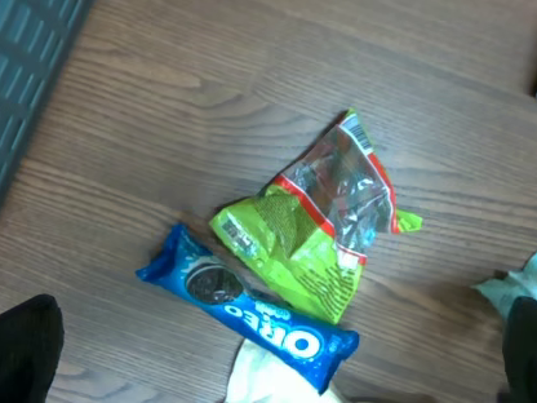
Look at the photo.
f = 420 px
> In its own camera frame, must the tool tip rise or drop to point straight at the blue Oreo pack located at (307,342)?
Go down to aim at the blue Oreo pack.
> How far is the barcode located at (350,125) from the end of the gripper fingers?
Approximately 0.288 meters.
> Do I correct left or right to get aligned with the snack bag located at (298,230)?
Easy: right.
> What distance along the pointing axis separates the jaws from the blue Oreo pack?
The blue Oreo pack: 0.182 meters.
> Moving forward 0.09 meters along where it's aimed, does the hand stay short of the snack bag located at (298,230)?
Yes
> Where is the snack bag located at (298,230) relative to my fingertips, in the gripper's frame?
Shift 0.019 meters to the right, 0.129 meters down and 0.227 meters forward.
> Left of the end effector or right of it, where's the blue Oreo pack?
Looks like right.
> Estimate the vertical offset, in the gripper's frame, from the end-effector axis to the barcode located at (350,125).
The TCP, moving up or down in the gripper frame to center on the barcode located at (350,125), needs to go 0.053 meters down.
